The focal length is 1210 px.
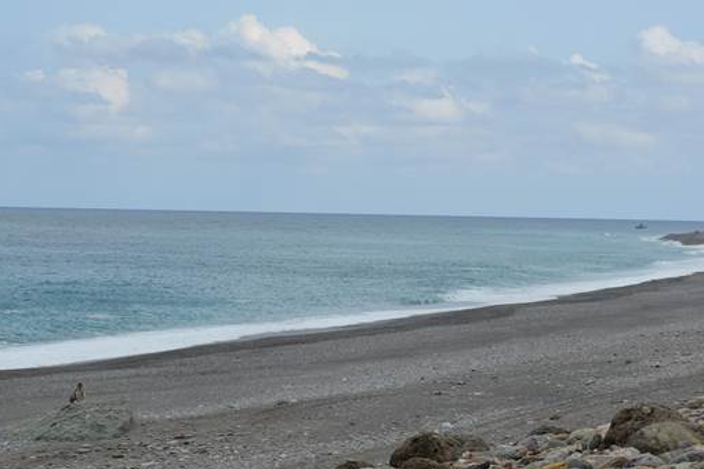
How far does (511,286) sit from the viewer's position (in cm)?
5532

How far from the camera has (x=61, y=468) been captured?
14551 mm

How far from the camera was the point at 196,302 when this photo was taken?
153ft

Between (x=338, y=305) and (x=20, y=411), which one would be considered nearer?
(x=20, y=411)

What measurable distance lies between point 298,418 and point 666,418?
23.0ft

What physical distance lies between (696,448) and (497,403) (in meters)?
7.88

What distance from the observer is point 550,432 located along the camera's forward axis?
1455 centimetres

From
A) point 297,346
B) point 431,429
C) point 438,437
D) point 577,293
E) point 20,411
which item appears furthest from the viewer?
point 577,293

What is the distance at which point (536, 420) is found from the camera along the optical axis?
16.5 meters

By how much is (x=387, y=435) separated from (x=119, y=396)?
20.8 feet

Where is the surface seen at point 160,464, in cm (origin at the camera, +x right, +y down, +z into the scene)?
(-234, 281, 1471)

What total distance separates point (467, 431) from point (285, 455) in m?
2.61

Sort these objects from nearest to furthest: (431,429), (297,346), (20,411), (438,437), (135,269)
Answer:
(438,437), (431,429), (20,411), (297,346), (135,269)

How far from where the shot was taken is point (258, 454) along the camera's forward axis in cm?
1504

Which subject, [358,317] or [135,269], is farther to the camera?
[135,269]

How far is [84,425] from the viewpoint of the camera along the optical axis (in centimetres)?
1643

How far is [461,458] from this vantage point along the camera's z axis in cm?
1247

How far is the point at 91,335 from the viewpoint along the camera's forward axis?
113 feet

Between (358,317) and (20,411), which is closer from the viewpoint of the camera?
(20,411)

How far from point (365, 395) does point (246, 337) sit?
1257 cm

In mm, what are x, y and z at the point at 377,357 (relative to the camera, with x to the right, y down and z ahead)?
(516, 2568, 25300)

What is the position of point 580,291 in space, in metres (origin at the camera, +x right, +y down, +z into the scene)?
(8.76, 2.21, 47.47)

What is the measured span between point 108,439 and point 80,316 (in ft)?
80.9
